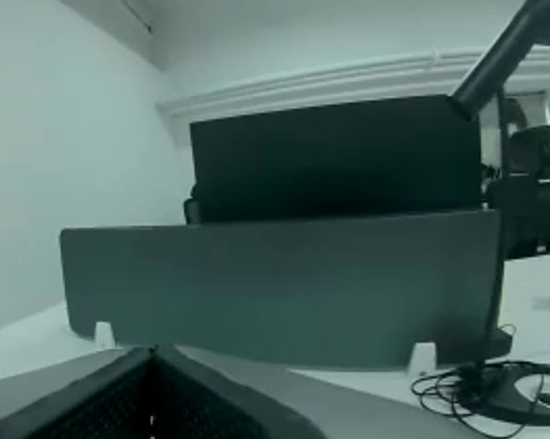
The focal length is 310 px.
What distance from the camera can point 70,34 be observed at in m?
1.693

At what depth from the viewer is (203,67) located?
130.68 inches

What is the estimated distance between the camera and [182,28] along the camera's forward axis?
3302 mm

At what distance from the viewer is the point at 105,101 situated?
212.8cm

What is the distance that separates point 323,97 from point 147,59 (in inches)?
78.00

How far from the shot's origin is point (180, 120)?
11.468 feet

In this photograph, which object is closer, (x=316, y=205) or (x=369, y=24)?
(x=316, y=205)

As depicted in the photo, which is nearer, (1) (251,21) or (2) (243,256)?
(2) (243,256)

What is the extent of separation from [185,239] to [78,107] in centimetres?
189.7

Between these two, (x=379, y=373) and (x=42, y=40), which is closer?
(x=379, y=373)

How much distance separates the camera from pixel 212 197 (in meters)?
0.679

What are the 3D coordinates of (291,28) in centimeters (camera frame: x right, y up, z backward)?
(28.8, 200.6, -312.6)

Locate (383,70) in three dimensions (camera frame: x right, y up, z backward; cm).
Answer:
(110.0, 136.9, -293.8)

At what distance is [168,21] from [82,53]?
6.245 ft

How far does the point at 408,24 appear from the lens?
9.722 ft

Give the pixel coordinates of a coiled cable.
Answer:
[523,394]

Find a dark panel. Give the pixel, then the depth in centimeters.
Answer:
(289, 279), 52.1 centimeters

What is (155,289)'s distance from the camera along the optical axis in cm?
54.6

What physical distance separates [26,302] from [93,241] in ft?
4.017
